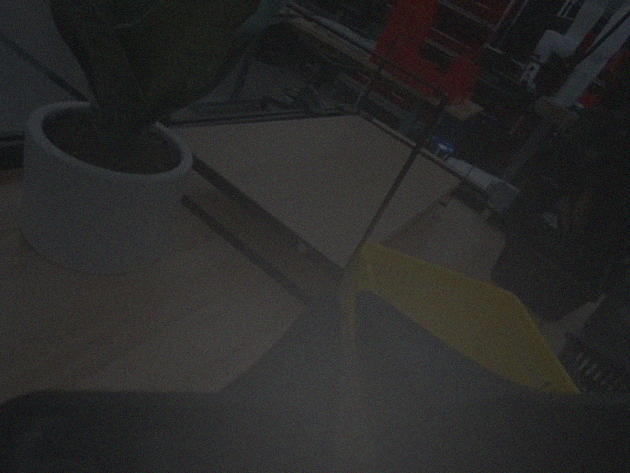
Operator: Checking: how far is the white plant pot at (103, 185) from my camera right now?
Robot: 23.4cm
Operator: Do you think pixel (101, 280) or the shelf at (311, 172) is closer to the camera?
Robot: Pixel (101, 280)
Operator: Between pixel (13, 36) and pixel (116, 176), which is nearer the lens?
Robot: Pixel (116, 176)
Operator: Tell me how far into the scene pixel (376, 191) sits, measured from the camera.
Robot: 46.8cm
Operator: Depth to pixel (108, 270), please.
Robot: 26.7cm
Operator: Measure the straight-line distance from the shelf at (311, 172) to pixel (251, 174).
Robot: 8.2cm
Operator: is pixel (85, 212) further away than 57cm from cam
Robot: No
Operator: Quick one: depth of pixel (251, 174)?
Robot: 37.4cm
